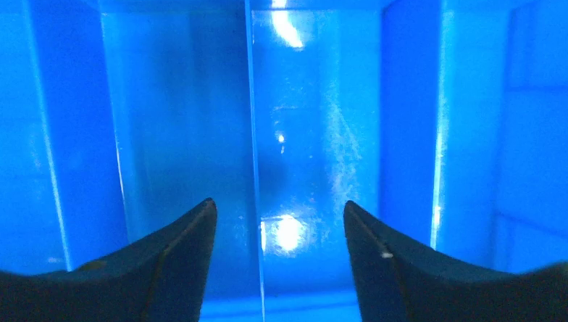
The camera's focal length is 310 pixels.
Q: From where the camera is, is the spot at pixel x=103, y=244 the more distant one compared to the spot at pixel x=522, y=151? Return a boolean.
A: False
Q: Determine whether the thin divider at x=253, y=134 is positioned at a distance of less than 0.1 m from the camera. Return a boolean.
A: False
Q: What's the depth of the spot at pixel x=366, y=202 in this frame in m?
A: About 0.201 m.
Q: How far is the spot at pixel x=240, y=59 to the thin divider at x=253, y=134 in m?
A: About 0.044 m.
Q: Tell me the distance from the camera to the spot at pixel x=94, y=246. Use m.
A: About 0.151 m.
